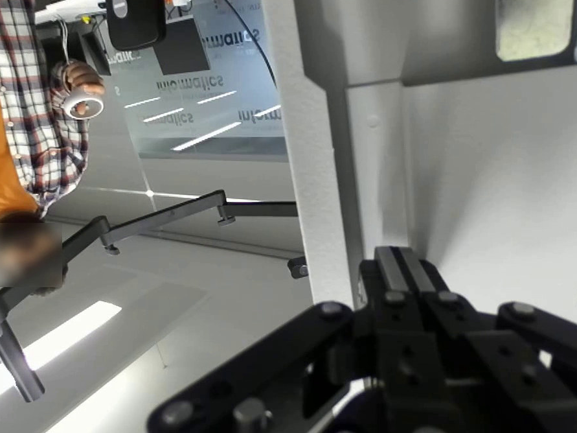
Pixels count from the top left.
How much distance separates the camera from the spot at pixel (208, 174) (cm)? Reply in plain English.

The spot at pixel (208, 174) has a depth from the camera of 425.1 cm.

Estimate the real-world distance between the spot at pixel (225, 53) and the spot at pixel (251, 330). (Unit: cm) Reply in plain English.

Measured in 3D, the distance from the spot at pixel (225, 53) to the spot at pixel (251, 330) is 217.5 cm.

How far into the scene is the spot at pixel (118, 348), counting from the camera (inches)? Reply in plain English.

The camera is separated from the spot at pixel (118, 348) by 97.6 in.

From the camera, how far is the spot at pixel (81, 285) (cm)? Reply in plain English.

From the viewpoint of this photo, the spot at pixel (81, 285) is 330.8 cm away.

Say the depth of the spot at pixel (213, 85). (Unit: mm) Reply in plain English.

The spot at pixel (213, 85) sits 3809 mm from the camera.

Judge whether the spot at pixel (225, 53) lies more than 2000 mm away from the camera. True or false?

true

